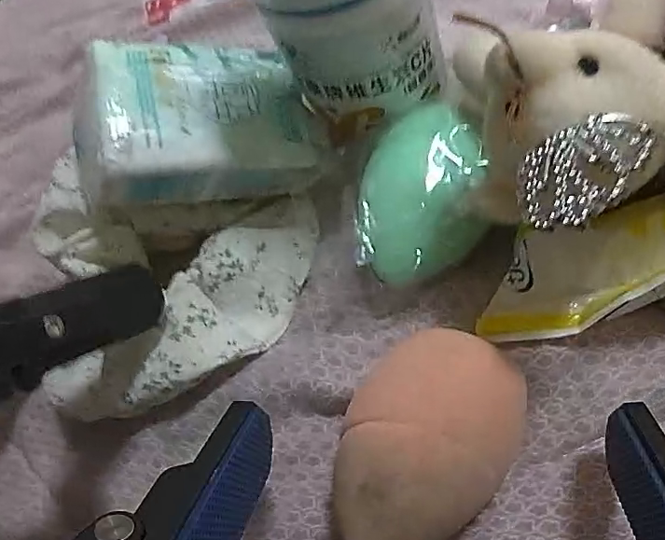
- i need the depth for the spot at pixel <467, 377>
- Approx. 11.7 centimetres.
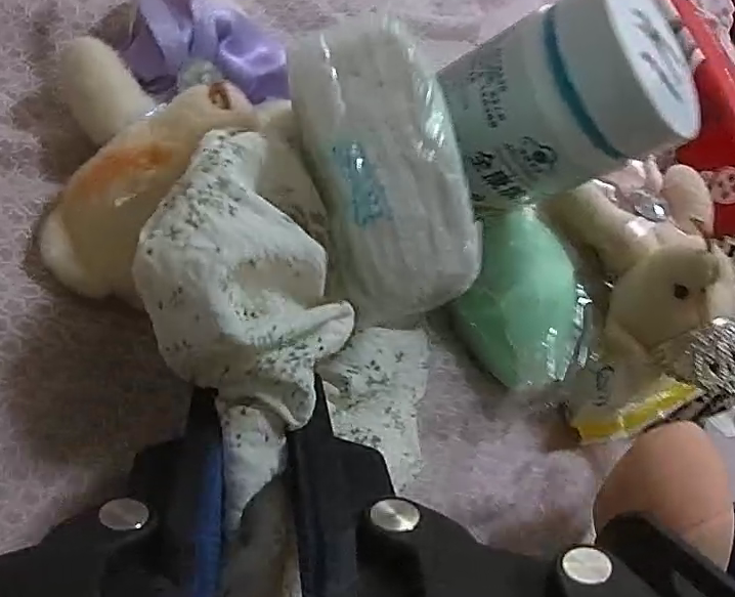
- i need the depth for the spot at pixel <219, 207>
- Approx. 10.1 centimetres.
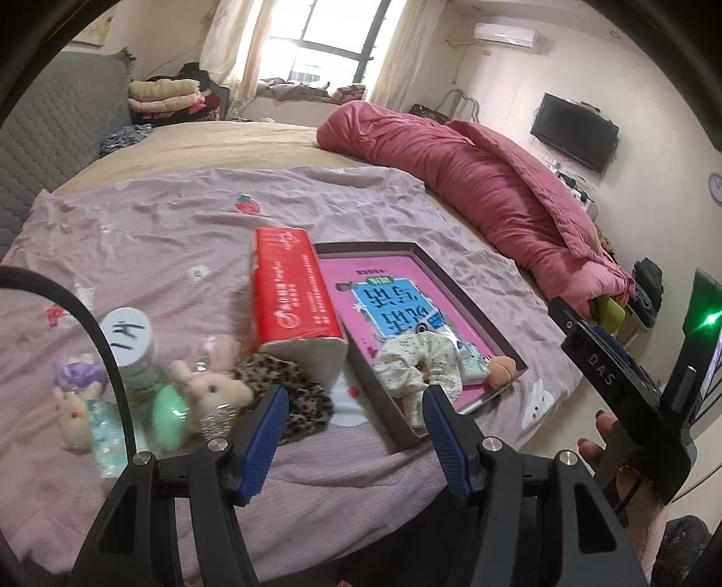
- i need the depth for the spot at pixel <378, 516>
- Approx. 20.3 centimetres.
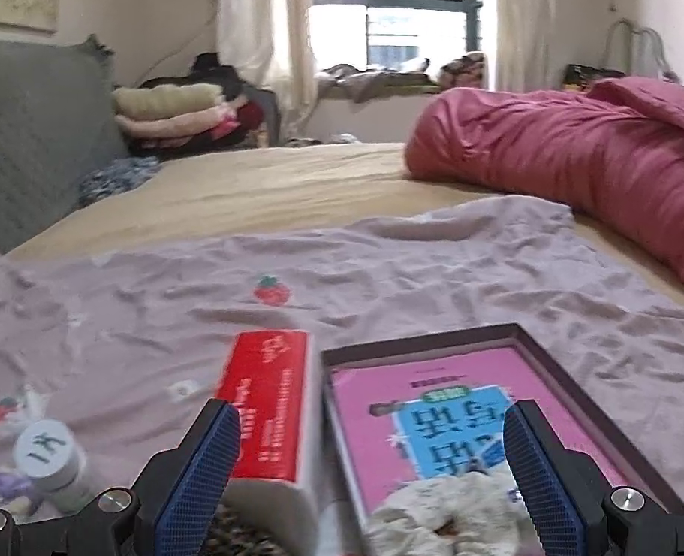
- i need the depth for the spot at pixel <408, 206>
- Approx. 104.8 centimetres.
